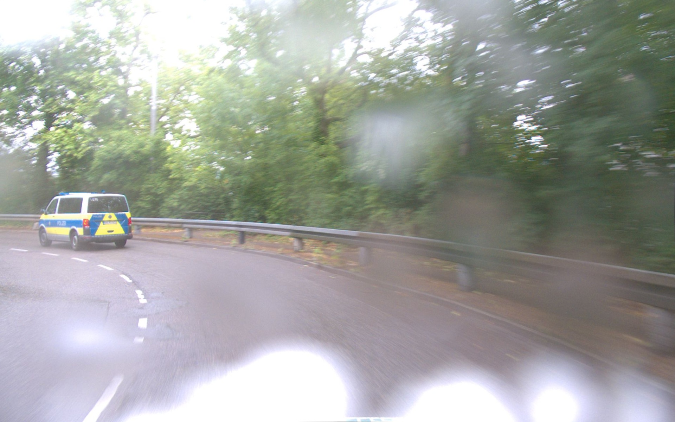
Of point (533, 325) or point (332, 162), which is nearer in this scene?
point (533, 325)

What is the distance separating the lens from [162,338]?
6897 mm

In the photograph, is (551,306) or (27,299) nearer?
(551,306)

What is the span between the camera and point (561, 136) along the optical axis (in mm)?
8684

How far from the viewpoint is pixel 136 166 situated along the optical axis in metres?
28.9

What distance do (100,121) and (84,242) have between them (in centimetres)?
1550

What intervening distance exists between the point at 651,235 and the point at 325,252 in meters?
8.80

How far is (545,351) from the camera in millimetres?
5832

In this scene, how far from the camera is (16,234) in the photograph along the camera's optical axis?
29.0 metres

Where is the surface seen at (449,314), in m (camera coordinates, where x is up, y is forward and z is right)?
(-1.37, 7.60, 1.43)

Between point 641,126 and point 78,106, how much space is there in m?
27.6

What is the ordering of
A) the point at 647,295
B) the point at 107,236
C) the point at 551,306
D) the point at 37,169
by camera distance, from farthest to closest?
1. the point at 37,169
2. the point at 107,236
3. the point at 551,306
4. the point at 647,295

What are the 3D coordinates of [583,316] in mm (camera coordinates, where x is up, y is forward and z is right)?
(-1246, 6838, 2897)

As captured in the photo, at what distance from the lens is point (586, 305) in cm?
772

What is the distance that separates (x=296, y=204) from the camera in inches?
856

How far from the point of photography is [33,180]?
102ft

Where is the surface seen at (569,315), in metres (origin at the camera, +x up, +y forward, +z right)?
(-1.25, 6.89, 2.75)

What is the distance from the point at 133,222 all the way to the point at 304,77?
8.01 meters

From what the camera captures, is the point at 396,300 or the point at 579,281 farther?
the point at 396,300

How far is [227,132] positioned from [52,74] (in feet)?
44.4

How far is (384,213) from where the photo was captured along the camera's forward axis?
53.9 ft

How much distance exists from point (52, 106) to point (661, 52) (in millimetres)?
30053

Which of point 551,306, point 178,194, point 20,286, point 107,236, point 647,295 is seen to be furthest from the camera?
point 178,194
